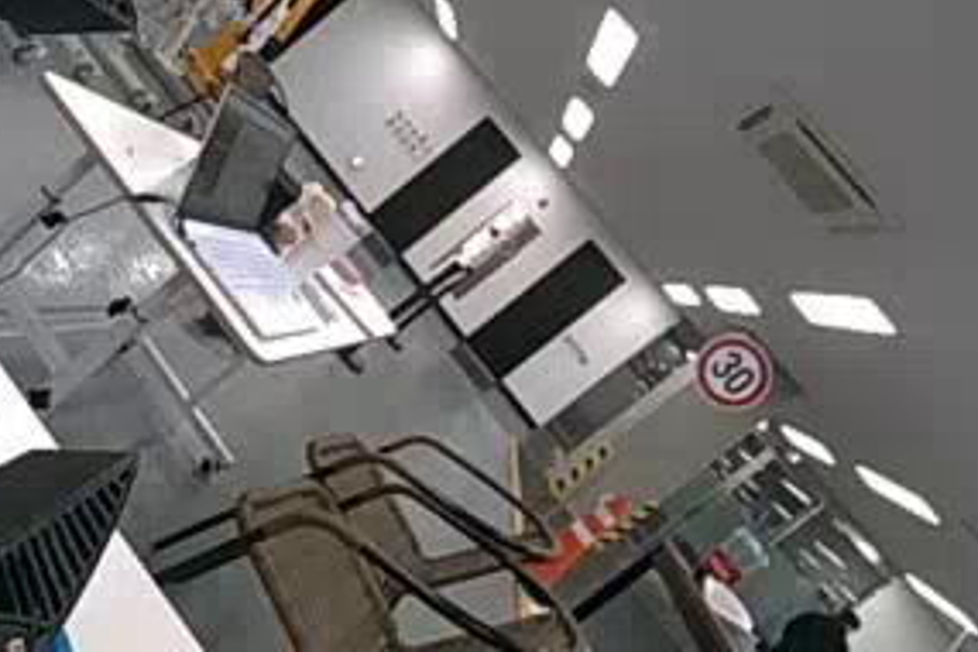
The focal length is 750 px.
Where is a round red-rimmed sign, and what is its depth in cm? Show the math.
Location: (732, 365)
Endpoints: (734, 334), (734, 410)
Span in the image = 410 - 334 = 76 px
Real span ≈ 46.6 cm
Distance = focal length * real span / span in the image = 750 * 46.6 / 76 = 459.9 cm
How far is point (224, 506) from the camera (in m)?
2.156
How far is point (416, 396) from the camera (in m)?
5.691
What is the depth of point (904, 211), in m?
3.565
